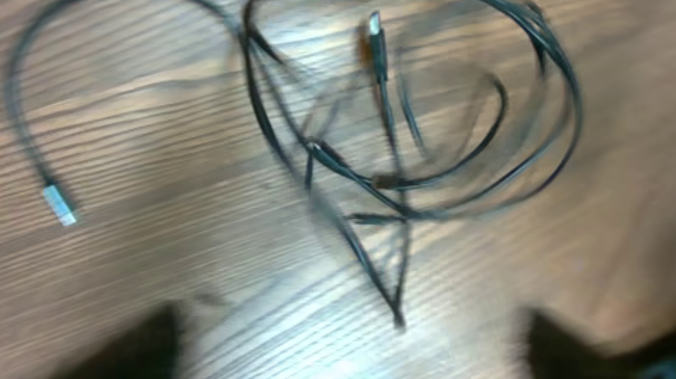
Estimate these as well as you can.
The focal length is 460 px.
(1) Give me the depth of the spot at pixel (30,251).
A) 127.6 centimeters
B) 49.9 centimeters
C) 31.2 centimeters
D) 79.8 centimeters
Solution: C
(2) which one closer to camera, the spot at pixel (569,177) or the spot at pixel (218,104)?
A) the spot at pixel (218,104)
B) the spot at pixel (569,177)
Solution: A
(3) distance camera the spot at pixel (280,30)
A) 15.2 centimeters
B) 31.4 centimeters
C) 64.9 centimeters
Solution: B
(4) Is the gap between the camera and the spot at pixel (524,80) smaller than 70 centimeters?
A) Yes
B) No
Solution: A
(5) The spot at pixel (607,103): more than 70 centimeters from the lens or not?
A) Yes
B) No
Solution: B
